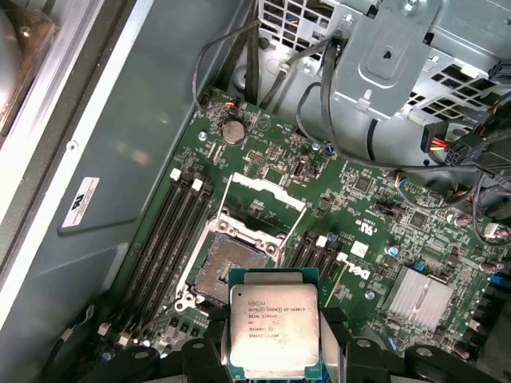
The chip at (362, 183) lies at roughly 0.279 metres from the camera.
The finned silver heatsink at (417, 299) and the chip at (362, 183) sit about 0.110 metres from each other.
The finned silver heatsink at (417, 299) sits 0.269 metres from the camera.
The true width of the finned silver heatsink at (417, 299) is 0.045 metres.
